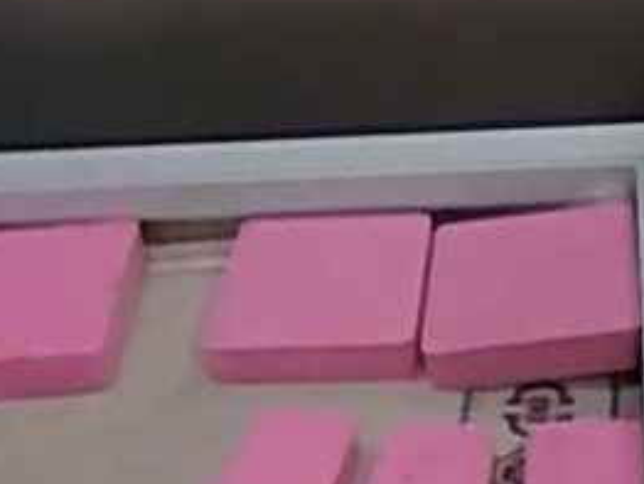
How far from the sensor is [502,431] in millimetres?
648

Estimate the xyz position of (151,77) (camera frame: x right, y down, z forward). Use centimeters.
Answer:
(-8.9, -8.6, 84.4)

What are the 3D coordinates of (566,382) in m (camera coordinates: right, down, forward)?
(0.102, 0.058, 0.661)

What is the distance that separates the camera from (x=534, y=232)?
731mm

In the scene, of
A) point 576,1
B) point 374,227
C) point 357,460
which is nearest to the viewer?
point 357,460

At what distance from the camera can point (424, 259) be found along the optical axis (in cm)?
72.5

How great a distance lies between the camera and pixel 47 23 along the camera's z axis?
2.824 ft

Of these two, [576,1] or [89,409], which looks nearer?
[89,409]

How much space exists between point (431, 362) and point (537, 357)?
4.4 cm

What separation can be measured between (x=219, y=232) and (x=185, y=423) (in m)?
0.134

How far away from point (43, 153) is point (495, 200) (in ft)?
0.753

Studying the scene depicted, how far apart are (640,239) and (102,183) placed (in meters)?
0.269

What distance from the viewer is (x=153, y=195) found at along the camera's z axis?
2.574 ft

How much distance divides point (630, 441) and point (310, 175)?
0.240m

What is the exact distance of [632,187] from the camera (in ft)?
2.370

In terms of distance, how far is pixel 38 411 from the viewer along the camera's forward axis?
692mm

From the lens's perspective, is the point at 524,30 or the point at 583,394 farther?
the point at 524,30

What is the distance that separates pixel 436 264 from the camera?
0.722 m

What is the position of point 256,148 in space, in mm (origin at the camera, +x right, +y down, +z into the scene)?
(-32, -46, 788)

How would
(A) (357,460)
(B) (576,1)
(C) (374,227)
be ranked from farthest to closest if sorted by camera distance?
1. (B) (576,1)
2. (C) (374,227)
3. (A) (357,460)

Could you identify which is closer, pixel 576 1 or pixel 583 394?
pixel 583 394

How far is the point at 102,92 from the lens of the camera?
0.836m

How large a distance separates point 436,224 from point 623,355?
0.414 ft
